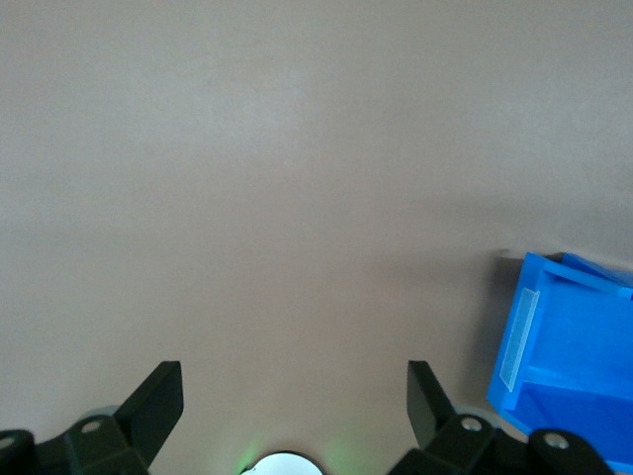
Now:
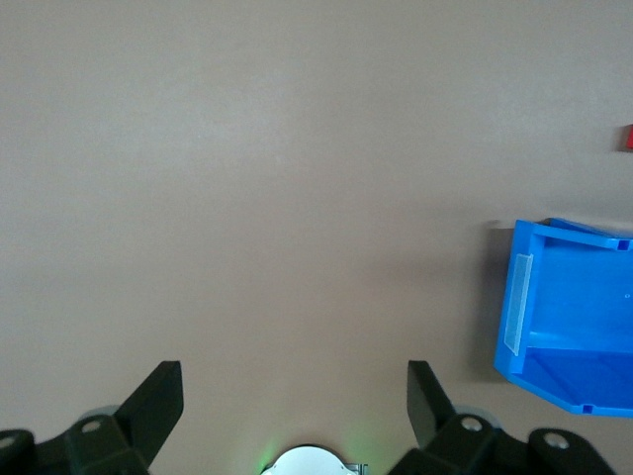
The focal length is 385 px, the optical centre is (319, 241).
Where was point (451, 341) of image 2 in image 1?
[445, 367]
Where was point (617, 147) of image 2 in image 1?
out of view
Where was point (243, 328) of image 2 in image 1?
[236, 329]
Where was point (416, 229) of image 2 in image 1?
[422, 249]
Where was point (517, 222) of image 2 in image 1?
[528, 254]
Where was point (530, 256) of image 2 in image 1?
[537, 293]
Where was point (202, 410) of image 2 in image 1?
[187, 405]
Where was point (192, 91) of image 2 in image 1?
[205, 85]
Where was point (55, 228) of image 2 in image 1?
[57, 210]
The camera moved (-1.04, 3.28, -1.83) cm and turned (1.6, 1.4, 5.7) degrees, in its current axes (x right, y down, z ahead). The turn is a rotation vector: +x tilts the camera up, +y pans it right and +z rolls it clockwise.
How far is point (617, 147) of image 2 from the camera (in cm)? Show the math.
Match in image 1: out of view, so can't triangulate
Depth by eye ≈ 56.3 cm
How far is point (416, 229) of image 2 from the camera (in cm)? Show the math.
Match in image 1: (422, 249)
Lens distortion: small
Without the rotation = (422, 249) rotated by (-1.6, -1.4, -5.7) degrees = (413, 250)
Disparity in y = 250 - 229 = 21 px
Pixels from centre = 250 - 241 = 9 px
Depth = (focal length · move down - pixels from centre · move ahead) / disparity = (385 · 3.28 - 9 · (-1.83)) / 21 = (1262.8 - (-16.47)) / 21 = 1279.27 / 21 = 60.9 cm
